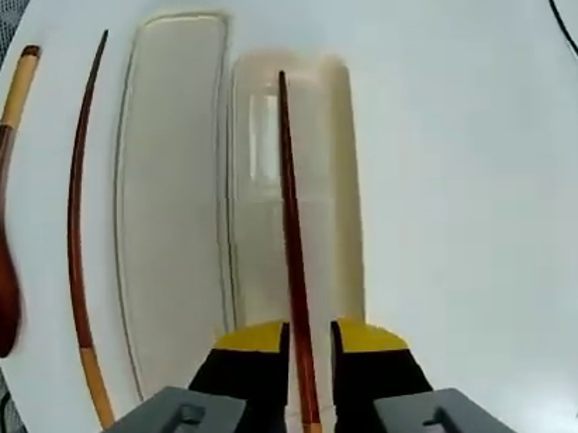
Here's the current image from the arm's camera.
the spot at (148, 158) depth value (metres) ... 0.128
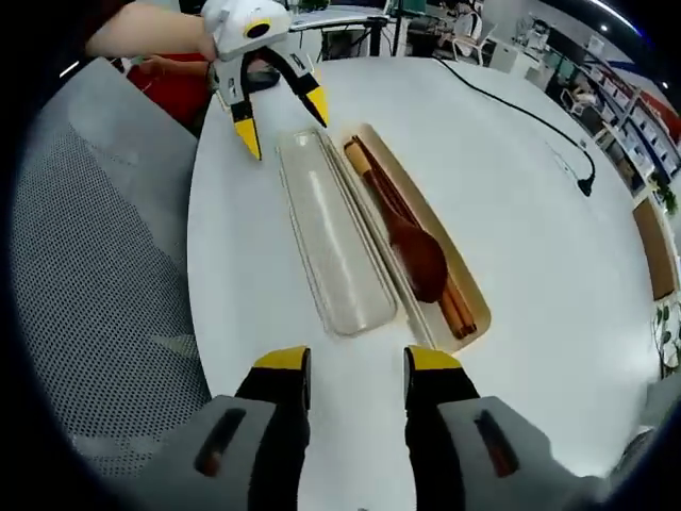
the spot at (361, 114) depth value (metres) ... 0.277
